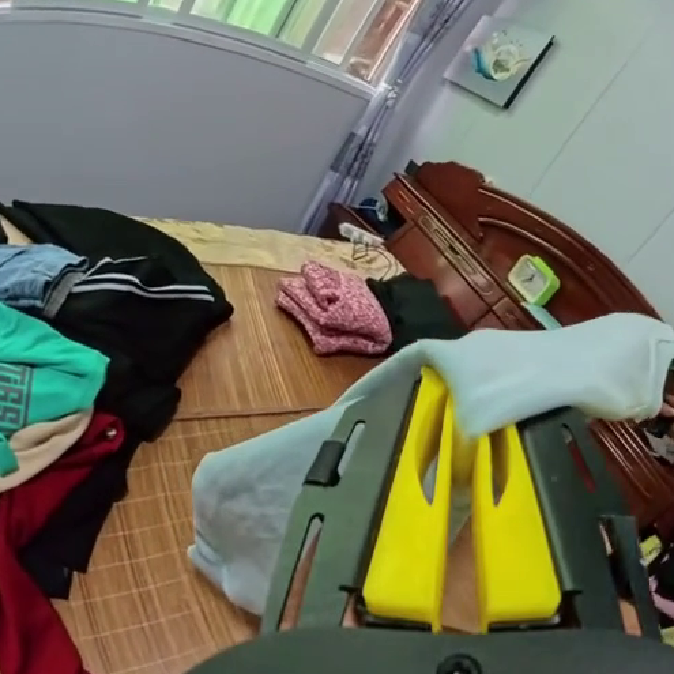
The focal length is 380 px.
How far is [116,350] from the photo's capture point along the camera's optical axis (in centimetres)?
72.7

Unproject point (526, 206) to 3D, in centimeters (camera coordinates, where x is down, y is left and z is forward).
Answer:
(-64.0, -84.9, 159.8)

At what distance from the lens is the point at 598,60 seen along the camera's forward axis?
1332 mm

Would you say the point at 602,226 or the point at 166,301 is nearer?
the point at 166,301

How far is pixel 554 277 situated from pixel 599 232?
1.182 feet

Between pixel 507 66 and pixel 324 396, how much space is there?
2177 mm

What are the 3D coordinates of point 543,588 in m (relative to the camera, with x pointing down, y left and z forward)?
(0.046, -0.035, 0.052)

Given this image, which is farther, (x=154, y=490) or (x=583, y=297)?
(x=583, y=297)

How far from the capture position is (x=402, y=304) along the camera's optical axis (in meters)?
1.415

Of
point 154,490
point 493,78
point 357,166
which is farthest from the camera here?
point 357,166

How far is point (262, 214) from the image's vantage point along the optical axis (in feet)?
9.001

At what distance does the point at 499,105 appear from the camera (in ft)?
6.221

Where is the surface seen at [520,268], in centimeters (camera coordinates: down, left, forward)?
(-30.6, -76.2, 148.7)

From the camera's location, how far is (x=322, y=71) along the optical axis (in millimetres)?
2173

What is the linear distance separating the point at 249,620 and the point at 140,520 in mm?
260

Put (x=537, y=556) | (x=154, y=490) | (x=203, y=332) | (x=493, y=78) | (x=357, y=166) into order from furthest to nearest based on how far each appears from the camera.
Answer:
(x=357, y=166) → (x=493, y=78) → (x=203, y=332) → (x=154, y=490) → (x=537, y=556)

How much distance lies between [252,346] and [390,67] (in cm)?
232.7

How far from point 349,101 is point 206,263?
1.759m

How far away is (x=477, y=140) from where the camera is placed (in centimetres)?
205.6

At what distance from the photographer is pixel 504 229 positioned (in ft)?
5.501

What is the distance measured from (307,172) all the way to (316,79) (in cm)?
65.7

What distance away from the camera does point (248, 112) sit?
7.064ft

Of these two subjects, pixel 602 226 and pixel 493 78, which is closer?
pixel 602 226
